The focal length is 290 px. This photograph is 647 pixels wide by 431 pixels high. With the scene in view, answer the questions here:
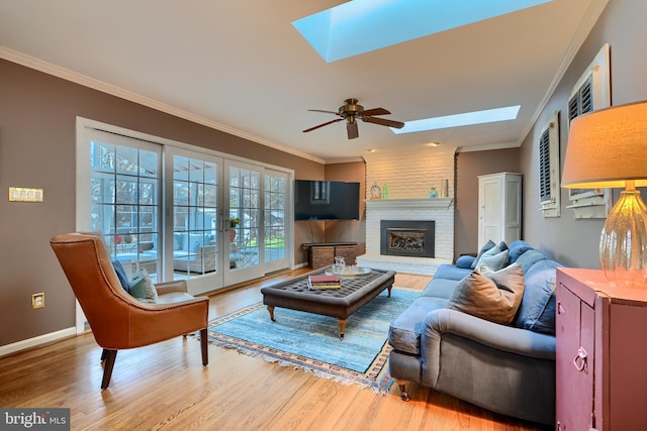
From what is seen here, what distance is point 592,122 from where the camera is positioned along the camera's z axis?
1.03 m

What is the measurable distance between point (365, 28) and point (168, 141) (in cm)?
270

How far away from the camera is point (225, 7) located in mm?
1877

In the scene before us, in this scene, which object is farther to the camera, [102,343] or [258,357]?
[258,357]

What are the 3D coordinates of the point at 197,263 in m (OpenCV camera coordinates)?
(-1.78, 0.68, 4.14)

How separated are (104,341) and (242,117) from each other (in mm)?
3038

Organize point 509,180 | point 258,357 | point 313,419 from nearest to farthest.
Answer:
1. point 313,419
2. point 258,357
3. point 509,180

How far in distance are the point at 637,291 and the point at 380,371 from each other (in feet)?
5.33

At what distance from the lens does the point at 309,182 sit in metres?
6.09

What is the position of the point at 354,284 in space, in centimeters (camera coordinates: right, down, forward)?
(35, 77, 330)

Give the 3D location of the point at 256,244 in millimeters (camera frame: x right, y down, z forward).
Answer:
(-1196, 521, 5215)

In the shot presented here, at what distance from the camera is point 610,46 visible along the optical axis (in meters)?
1.70

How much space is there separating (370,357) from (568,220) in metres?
2.01

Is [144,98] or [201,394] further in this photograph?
[144,98]

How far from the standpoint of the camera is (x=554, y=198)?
2.78 meters

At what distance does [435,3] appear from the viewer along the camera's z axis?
2.09 meters

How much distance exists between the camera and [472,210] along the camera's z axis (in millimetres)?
5621

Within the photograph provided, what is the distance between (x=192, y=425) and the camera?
1.61 m

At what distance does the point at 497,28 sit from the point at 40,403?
3.85 metres

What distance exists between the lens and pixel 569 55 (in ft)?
7.66

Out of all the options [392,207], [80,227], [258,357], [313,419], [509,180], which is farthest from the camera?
[392,207]

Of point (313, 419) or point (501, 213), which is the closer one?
point (313, 419)

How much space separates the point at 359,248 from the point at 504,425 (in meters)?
5.13
